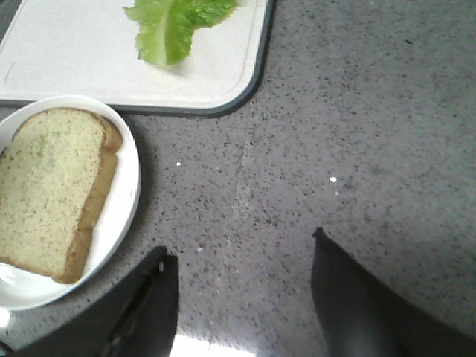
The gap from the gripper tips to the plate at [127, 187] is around 205 millimeters.
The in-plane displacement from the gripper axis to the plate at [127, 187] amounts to 93 millimeters to the left and 47 millimeters down.
